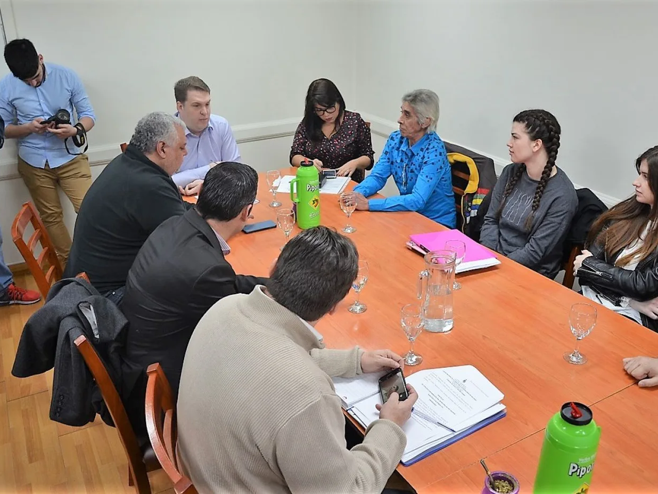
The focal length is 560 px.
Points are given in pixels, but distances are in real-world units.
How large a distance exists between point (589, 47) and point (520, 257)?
1.23 meters

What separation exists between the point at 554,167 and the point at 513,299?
0.91 meters

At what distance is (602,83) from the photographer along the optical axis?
2.92 metres

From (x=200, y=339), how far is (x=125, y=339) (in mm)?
580

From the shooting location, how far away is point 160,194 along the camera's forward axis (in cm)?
230

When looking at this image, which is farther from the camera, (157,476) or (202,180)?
(202,180)

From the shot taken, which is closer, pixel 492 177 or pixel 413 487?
pixel 413 487

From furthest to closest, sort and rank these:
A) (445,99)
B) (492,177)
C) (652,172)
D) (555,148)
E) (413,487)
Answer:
1. (445,99)
2. (492,177)
3. (555,148)
4. (652,172)
5. (413,487)

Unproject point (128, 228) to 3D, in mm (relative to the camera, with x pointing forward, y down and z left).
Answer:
(2282, -76, 818)

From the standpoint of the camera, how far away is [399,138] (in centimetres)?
322

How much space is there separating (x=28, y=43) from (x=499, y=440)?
335 cm

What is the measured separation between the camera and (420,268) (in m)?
2.27

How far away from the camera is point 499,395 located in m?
1.51

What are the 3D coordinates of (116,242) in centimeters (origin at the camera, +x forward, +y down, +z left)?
(229, -2, 87)

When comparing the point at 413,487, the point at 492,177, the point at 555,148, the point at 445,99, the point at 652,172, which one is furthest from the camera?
the point at 445,99

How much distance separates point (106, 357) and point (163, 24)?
9.65 feet

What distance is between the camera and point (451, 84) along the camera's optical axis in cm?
383

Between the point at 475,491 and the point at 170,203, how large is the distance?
5.29 feet

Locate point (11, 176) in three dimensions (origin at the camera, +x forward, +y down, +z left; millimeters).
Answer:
(3753, -472, 2134)

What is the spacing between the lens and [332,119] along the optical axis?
3626 mm

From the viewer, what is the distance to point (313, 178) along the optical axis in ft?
8.19

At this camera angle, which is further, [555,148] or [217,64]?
[217,64]

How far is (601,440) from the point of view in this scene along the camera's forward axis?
140 cm
